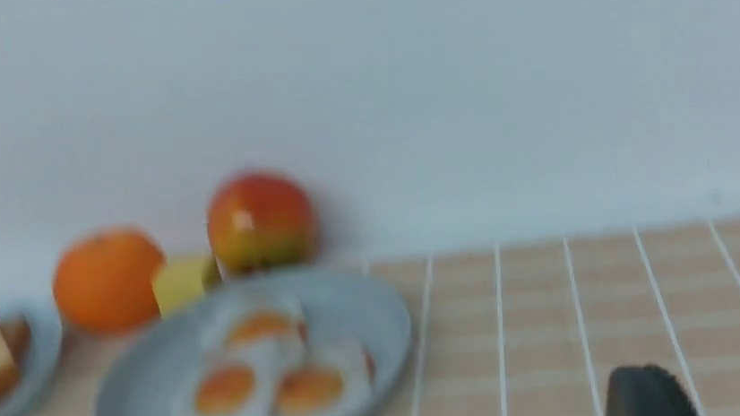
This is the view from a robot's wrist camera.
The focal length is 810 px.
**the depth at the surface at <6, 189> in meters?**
Its depth is about 0.649 meters.

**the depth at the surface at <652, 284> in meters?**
Its depth is about 0.502 meters.

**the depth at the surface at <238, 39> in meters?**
Its depth is about 0.568 meters.

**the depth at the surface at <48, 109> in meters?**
Its depth is about 0.612 meters.

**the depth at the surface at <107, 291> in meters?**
Its depth is about 0.569 meters.

